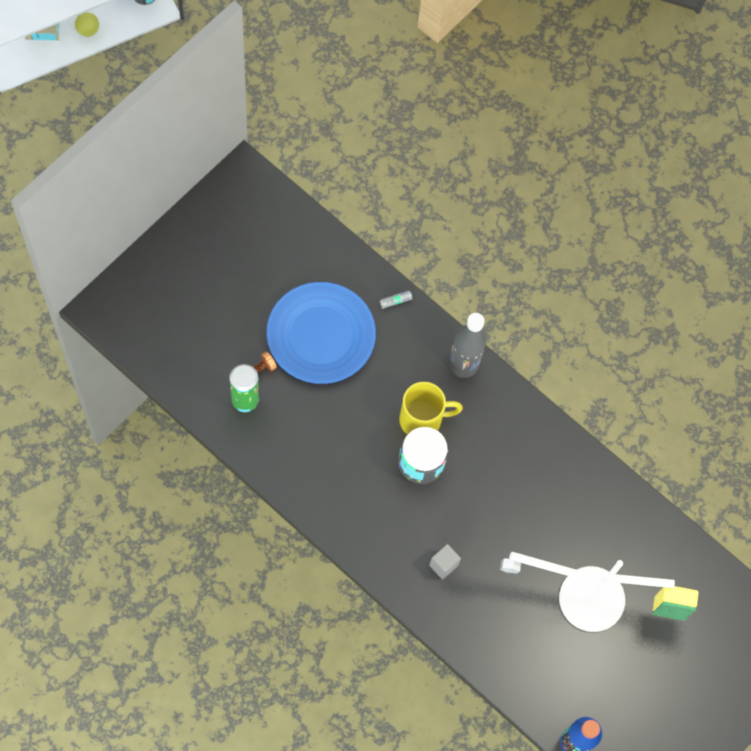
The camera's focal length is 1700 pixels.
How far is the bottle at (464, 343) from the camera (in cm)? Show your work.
Real size ~ 5.6 cm
Edge pixels: (454, 341), (483, 349)
Apparent size = sqrt((483 - 454)**2 + (349 - 341)**2) = 30 px
Distance from the camera = focal length * real size / apparent size = 1700 * 5.6 / 30 = 317.3 cm
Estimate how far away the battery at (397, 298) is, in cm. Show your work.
Real size ~ 6.7 cm
Edge pixels: (379, 304), (411, 294)
Apparent size = sqrt((411 - 379)**2 + (304 - 294)**2) = 34 px
Distance from the camera = focal length * real size / apparent size = 1700 * 6.7 / 34 = 335.0 cm
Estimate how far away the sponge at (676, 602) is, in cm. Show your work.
Real size ~ 7.9 cm
Edge pixels: (654, 598), (695, 606)
Apparent size = sqrt((695 - 654)**2 + (606 - 598)**2) = 42 px
Distance from the camera = focal length * real size / apparent size = 1700 * 7.9 / 42 = 319.8 cm
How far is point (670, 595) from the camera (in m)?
3.041
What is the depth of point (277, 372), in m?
3.362
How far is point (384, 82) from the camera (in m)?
4.569
